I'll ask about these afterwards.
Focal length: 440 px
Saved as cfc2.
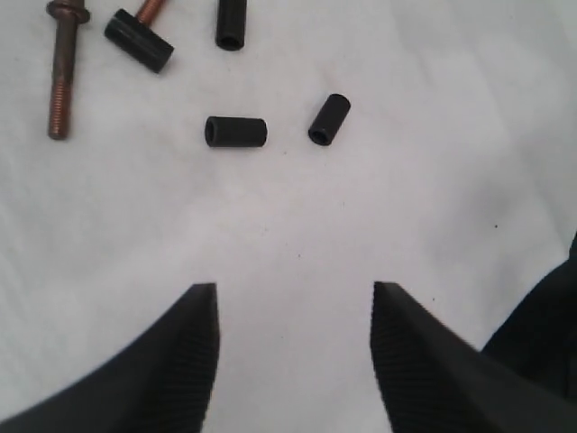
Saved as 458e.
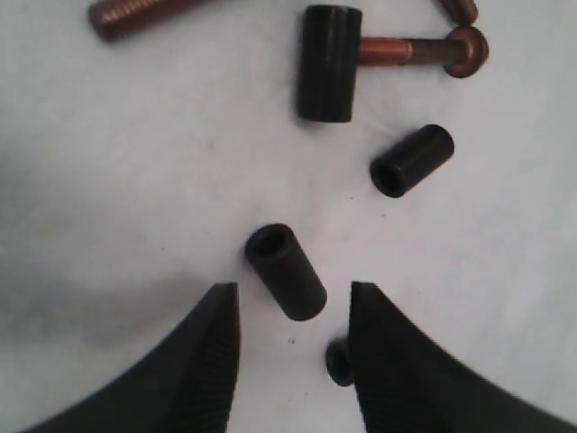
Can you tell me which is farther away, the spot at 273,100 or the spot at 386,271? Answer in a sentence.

Between the spot at 273,100 and the spot at 386,271, the one lying at greater depth is the spot at 386,271.

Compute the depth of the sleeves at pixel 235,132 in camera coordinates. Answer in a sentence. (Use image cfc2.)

The picture puts the sleeves at pixel 235,132 at a depth of 26.0 cm.

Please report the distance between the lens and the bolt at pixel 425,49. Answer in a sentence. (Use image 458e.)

The distance between the camera and the bolt at pixel 425,49 comes out to 17.0 cm.

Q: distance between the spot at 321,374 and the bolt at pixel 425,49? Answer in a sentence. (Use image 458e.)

The spot at 321,374 and the bolt at pixel 425,49 are 14.3 cm apart.

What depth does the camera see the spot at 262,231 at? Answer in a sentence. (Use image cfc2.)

The z-distance from the camera to the spot at 262,231 is 27.4 cm.

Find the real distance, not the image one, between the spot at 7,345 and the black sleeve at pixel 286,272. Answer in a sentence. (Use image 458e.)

Taking depth into account, the spot at 7,345 and the black sleeve at pixel 286,272 are 8.0 cm apart.

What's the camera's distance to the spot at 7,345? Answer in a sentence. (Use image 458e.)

The z-distance from the camera to the spot at 7,345 is 11.3 cm.

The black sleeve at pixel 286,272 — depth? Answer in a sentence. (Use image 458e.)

Seen from the camera, the black sleeve at pixel 286,272 lies at a depth of 14.9 cm.

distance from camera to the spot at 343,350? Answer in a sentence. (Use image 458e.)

The scene depth at the spot at 343,350 is 19.4 cm.

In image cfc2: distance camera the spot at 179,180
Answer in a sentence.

Looking through the camera, the spot at 179,180 is about 25.3 cm away.

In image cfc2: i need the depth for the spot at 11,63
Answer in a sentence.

Along the camera's viewing axis, the spot at 11,63 is 22.1 cm out.

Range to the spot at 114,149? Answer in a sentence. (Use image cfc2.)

The spot at 114,149 lies at roughly 23.8 cm from the camera.

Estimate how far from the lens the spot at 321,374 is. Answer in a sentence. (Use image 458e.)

The distance from the camera to the spot at 321,374 is 20.0 cm.

